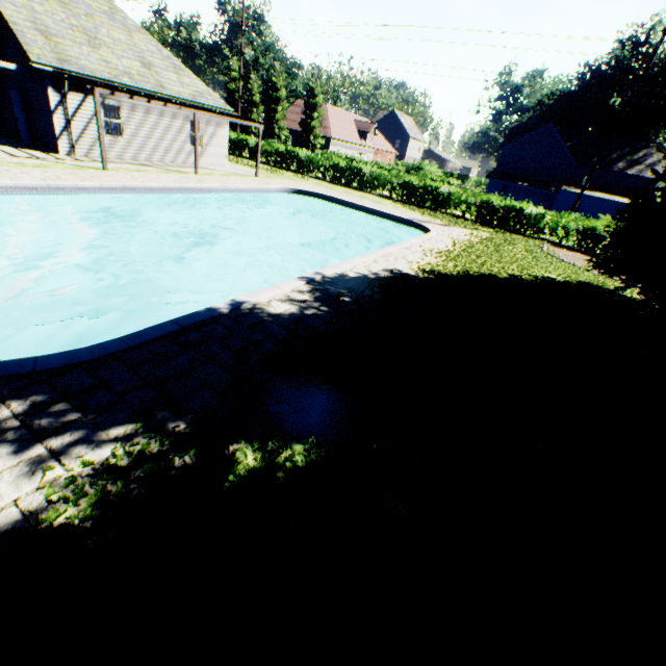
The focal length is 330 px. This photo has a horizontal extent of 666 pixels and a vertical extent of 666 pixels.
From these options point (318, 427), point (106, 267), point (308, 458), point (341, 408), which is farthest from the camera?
point (106, 267)

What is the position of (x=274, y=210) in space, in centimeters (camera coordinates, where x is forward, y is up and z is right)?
(2086, 766, -368)

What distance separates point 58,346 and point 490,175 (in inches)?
2260

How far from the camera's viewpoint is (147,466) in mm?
3076

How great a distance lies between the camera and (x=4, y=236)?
32.6 ft

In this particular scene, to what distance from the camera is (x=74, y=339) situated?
7.78m

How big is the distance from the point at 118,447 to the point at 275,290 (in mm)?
4453

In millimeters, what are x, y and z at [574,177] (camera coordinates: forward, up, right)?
(48125, 22483, 34966)

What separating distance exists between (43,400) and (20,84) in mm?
20635

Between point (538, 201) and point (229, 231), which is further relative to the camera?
point (538, 201)

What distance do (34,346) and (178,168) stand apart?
619 inches

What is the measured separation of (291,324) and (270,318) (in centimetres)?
41

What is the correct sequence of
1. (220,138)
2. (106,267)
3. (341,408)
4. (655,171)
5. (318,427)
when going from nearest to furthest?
(318,427) → (341,408) → (655,171) → (106,267) → (220,138)

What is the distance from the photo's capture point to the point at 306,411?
421cm

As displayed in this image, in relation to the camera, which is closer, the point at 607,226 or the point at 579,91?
the point at 607,226

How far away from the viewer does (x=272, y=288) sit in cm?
718

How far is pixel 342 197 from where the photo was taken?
22.0 m

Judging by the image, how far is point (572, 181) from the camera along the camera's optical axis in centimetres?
4841

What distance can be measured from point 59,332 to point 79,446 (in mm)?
6271

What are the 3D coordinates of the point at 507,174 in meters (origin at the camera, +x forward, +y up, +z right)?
(51.66, 24.62, 27.04)

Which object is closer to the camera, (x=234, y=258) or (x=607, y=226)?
(x=607, y=226)

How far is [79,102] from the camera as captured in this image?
51.0 ft

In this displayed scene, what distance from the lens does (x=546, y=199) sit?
166 feet
